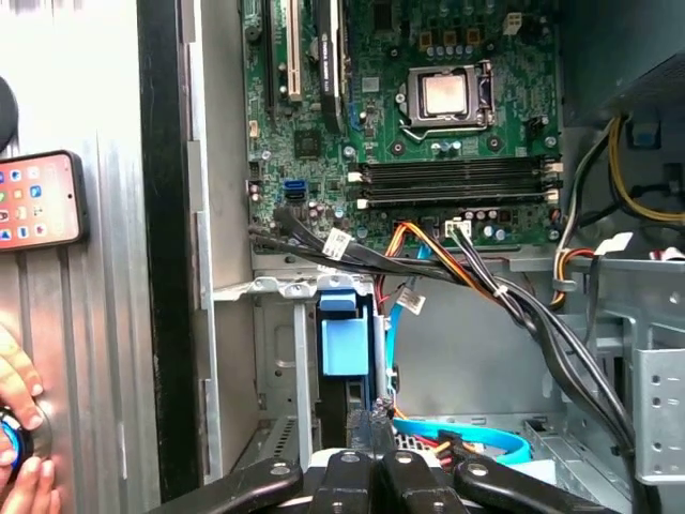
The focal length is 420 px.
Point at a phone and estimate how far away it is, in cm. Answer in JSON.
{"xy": [39, 198], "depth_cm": 35.6}
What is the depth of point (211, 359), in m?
0.19
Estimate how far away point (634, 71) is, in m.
0.25
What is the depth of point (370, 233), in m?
0.34
